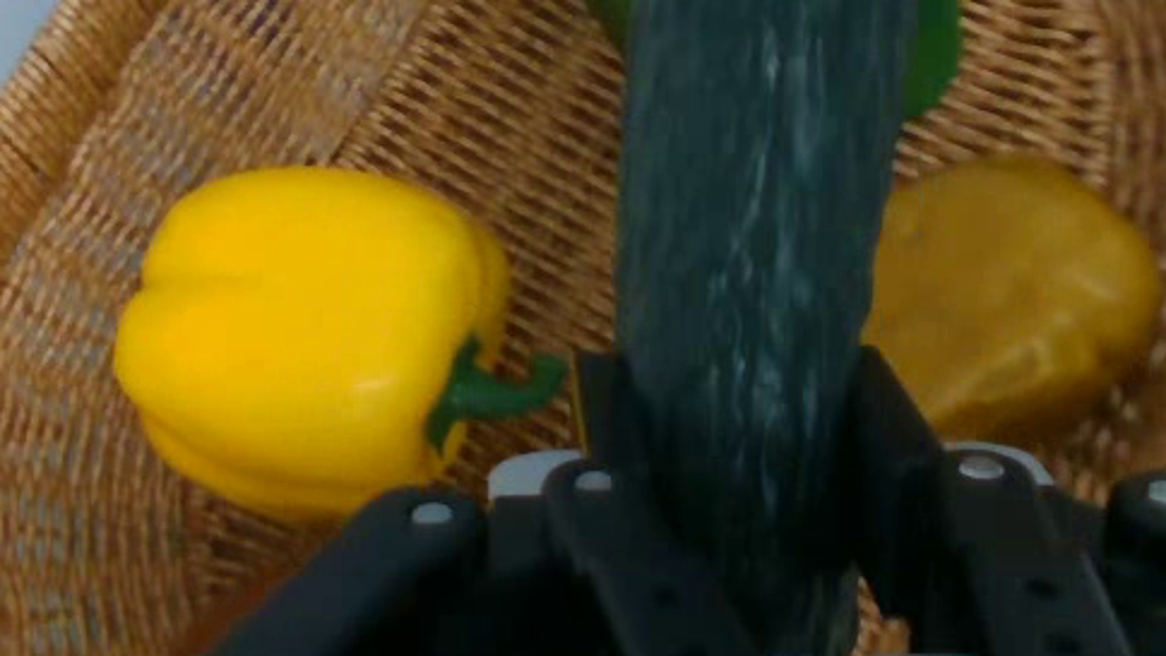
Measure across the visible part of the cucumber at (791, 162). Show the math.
Actual span ≈ 3.1 cm
Edge pixels: (623, 146), (891, 173)
Span in pixels = √((891 − 623)² + (173 − 146)²) = 269 px
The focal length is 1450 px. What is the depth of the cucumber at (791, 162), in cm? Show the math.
Depth = focal length × actual span / span in pixels = 1450 × 3.1 / 269 = 16.7 cm
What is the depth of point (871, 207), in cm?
17.1
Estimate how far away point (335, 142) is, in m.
0.376
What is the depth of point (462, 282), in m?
0.311
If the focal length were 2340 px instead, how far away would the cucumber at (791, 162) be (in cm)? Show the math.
Depth = focal length × actual span / span in pixels = 2340 × 3.1 / 269 = 27.0 cm
